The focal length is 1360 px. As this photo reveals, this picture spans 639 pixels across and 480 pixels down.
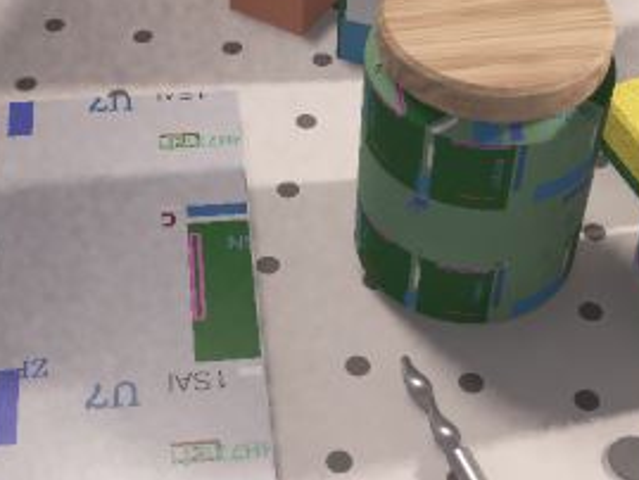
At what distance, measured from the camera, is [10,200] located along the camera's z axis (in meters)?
0.533

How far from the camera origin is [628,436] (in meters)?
0.477

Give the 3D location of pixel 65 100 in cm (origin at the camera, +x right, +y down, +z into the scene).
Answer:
(-10.7, -5.9, 57.2)

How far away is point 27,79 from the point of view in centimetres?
59.9

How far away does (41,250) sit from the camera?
0.516 m

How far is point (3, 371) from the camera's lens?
477mm

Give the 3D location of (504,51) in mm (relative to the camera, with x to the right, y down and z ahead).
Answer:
(60, -61, 436)

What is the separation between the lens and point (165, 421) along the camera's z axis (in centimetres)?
46.5

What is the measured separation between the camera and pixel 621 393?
49.1 cm

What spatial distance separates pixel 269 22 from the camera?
0.626 m
